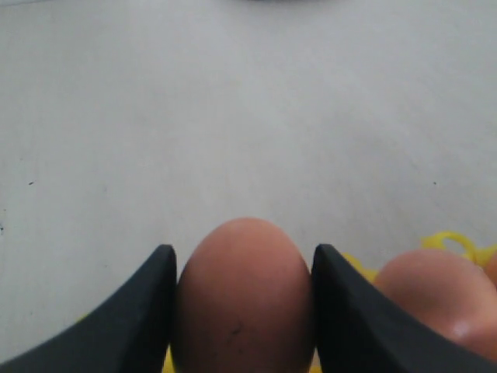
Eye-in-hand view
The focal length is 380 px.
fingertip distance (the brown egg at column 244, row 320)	31 mm
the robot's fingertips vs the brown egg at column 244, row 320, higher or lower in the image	higher
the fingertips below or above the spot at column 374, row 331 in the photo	above
